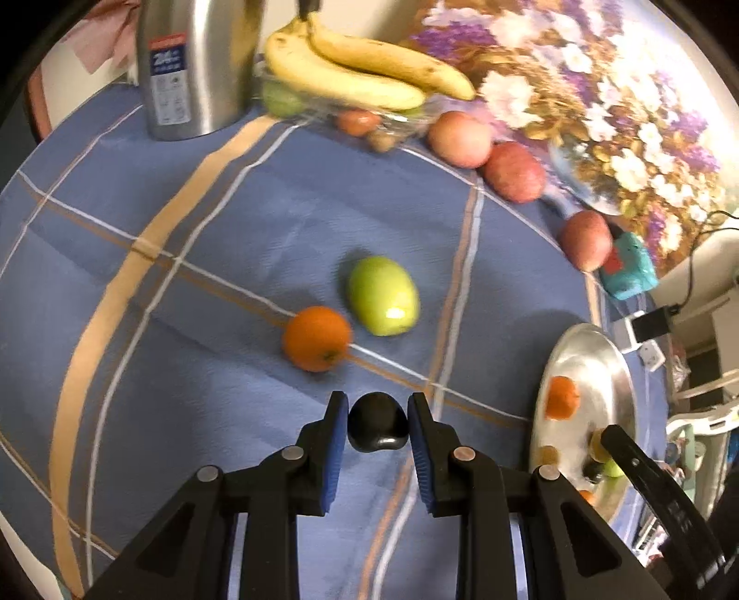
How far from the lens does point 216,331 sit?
150 millimetres

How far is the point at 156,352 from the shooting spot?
0.436 feet

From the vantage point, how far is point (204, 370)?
14.1 centimetres

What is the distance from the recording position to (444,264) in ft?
0.718

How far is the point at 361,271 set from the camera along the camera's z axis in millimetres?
165

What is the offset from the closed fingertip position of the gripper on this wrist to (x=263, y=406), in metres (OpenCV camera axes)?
(-0.062, 0.012, 0.016)

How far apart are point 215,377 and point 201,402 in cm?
1.7

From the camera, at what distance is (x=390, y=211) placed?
219mm

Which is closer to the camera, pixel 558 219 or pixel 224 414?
pixel 224 414

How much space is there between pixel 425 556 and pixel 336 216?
25.5cm

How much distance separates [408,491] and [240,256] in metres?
0.187

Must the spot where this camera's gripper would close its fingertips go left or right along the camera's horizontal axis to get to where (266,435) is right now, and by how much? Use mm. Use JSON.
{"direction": "left", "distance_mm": 60}

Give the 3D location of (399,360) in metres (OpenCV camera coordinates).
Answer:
(0.016, 0.023, 0.182)

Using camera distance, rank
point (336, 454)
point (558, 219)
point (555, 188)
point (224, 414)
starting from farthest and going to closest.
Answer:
point (558, 219) > point (555, 188) > point (224, 414) > point (336, 454)

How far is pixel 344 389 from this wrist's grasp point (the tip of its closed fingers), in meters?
0.039

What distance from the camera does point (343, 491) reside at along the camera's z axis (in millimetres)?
145

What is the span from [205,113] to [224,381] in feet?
0.783

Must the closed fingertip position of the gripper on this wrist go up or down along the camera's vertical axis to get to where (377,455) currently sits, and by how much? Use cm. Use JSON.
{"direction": "down", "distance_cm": 4.5}

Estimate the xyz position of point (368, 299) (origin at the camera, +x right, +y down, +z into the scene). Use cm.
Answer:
(-0.3, -1.4, 15.9)

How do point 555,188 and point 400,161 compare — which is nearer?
point 400,161

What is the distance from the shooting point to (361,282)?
0.533 feet

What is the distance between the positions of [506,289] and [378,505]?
20.4 cm

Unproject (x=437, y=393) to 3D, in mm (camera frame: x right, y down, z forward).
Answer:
(43, 46, 183)

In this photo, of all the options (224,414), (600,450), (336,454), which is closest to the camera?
(336,454)

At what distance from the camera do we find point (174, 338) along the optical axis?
14.0cm

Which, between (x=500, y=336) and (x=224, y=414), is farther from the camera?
(x=500, y=336)

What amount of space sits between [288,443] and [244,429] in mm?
26
